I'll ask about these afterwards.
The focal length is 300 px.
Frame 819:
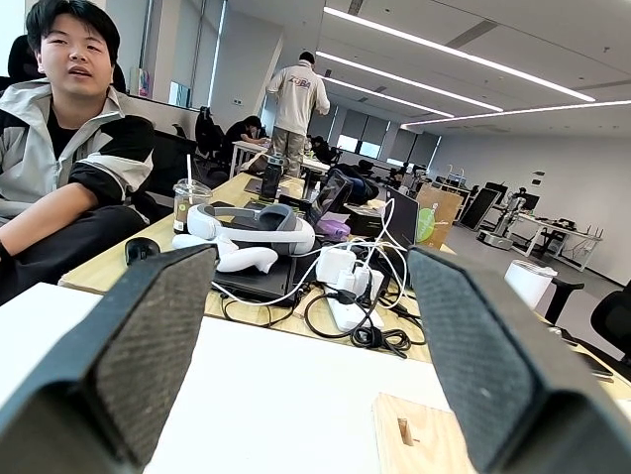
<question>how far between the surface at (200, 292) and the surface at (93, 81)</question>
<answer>Best guess: 97.5 centimeters.</answer>
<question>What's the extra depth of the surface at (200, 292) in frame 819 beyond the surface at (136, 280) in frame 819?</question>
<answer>The gap is 2.1 centimeters.</answer>
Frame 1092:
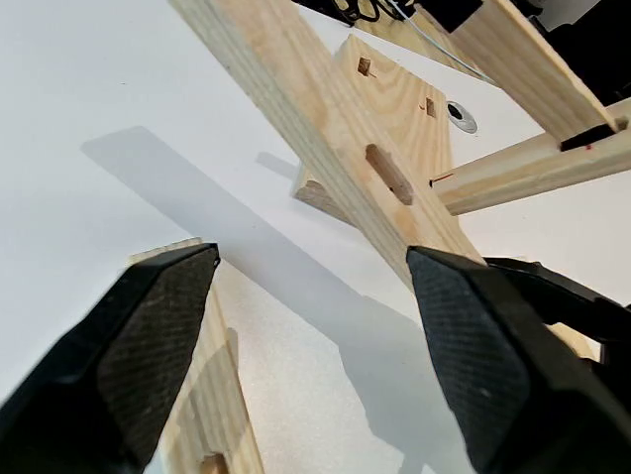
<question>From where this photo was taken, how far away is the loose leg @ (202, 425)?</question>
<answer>Roughly 11.7 centimeters from the viewpoint.</answer>
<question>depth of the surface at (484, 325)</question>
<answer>I'd estimate 5.9 centimeters.</answer>
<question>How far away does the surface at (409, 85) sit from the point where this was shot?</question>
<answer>Maybe 33.5 centimeters.</answer>
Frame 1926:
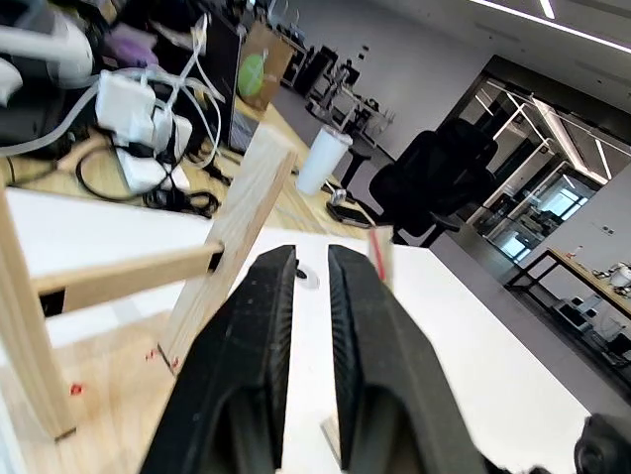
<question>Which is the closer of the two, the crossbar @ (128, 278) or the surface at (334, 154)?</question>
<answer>That's the crossbar @ (128, 278).</answer>
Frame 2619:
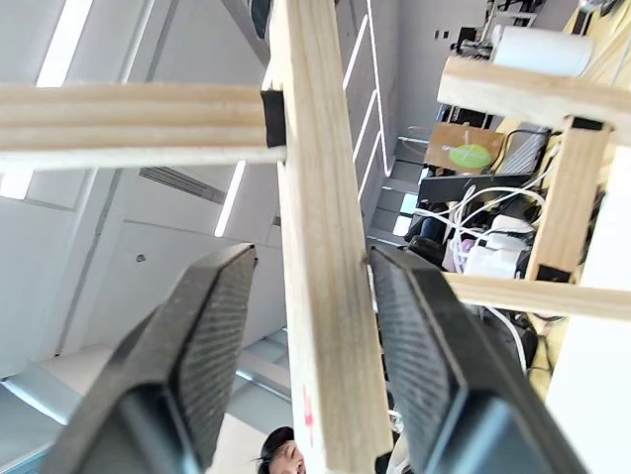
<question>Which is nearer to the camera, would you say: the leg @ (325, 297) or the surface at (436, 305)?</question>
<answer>It looks like the surface at (436, 305) is nearer.</answer>
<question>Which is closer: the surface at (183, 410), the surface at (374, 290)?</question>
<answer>I'd say the surface at (183, 410).</answer>
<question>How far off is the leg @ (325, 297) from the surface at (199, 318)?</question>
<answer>Somewhere around 4.1 centimeters.</answer>
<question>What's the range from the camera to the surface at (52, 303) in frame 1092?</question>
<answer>Estimated at 13.4 centimeters.</answer>
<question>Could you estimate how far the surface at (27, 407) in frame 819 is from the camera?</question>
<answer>Close to 4.1 centimeters.</answer>
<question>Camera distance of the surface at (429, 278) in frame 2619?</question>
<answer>Maybe 6.9 centimeters.</answer>
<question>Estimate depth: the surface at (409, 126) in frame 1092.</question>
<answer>Close to 29.6 centimeters.</answer>
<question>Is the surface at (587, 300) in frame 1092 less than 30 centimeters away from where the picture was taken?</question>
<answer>Yes</answer>
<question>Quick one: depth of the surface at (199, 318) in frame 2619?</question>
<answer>Roughly 6.1 centimeters.</answer>
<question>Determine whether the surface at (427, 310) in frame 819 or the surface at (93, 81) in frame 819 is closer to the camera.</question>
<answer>The surface at (427, 310) in frame 819 is nearer the lens.</answer>
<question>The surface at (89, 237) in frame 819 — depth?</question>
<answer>Its depth is about 68.3 centimeters.</answer>
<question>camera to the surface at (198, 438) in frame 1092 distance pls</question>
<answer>11.5 centimeters or so.</answer>
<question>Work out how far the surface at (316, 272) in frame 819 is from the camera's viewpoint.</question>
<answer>That's 67.6 centimeters.</answer>
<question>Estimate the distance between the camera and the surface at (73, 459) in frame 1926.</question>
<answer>The surface at (73, 459) in frame 1926 sits about 19.5 centimeters away.</answer>
